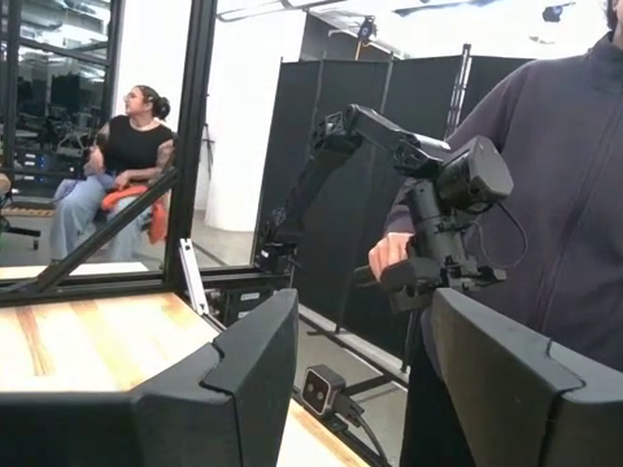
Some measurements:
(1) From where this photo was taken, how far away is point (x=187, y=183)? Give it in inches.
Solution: It's 30.4 inches away.
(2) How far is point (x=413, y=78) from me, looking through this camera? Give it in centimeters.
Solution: Point (x=413, y=78) sits about 211.0 centimeters away.
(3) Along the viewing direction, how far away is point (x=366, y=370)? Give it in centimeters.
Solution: Estimated at 224.0 centimeters.
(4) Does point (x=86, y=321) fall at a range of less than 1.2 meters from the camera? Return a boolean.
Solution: true
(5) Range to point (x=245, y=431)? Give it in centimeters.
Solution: Maybe 6.3 centimeters.
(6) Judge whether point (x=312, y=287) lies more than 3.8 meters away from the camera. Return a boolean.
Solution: false
